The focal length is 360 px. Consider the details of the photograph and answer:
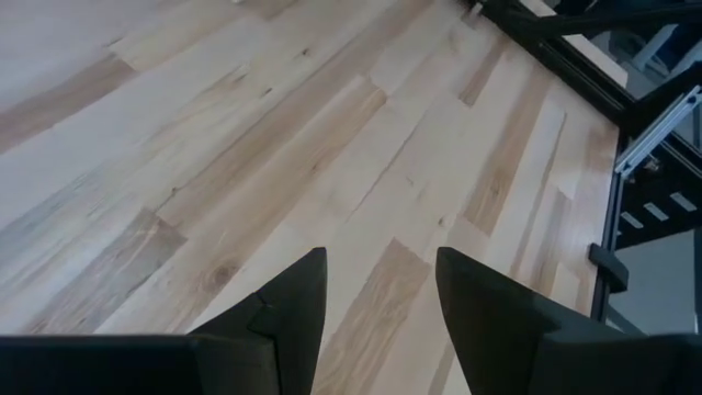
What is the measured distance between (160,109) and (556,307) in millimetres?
323

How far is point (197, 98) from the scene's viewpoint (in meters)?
0.317

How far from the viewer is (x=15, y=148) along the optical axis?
0.247m

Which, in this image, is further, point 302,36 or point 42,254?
point 302,36

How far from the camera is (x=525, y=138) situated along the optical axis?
0.479 m

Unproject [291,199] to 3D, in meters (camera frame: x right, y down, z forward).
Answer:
(-0.054, -0.002, 0.310)

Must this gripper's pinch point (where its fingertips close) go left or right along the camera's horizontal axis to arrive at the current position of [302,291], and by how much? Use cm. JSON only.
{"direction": "left", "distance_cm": 2.1}

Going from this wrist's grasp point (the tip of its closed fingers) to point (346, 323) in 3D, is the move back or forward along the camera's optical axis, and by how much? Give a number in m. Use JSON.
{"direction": "forward", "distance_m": 0.174}

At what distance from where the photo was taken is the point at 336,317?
0.924 feet

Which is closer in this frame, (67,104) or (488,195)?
(67,104)

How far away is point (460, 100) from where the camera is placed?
1.509 ft

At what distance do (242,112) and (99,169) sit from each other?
0.408 feet

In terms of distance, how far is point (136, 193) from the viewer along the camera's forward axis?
26.4 centimetres

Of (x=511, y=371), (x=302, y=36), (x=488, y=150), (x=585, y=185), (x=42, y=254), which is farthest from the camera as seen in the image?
(x=585, y=185)

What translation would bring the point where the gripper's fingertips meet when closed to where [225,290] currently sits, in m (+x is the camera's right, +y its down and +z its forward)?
(-0.104, 0.046, 0.150)

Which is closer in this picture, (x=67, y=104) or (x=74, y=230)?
(x=74, y=230)

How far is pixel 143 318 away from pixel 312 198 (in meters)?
0.156

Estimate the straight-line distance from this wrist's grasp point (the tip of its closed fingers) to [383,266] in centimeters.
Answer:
21.2

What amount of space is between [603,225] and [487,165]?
7.42 inches

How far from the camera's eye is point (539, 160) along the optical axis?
46.9 cm

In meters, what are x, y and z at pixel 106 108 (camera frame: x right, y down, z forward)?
(-0.198, -0.075, 0.282)

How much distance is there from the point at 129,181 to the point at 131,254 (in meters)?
0.057

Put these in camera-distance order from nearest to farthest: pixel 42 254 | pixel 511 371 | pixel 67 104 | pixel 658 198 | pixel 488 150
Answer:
pixel 511 371 < pixel 42 254 < pixel 67 104 < pixel 488 150 < pixel 658 198

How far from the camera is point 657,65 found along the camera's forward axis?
6.273 feet

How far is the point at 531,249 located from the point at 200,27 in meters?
0.420

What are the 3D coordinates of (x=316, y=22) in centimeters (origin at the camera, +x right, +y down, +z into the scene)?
(-4.4, -21.1, 41.8)

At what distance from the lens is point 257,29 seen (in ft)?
1.242
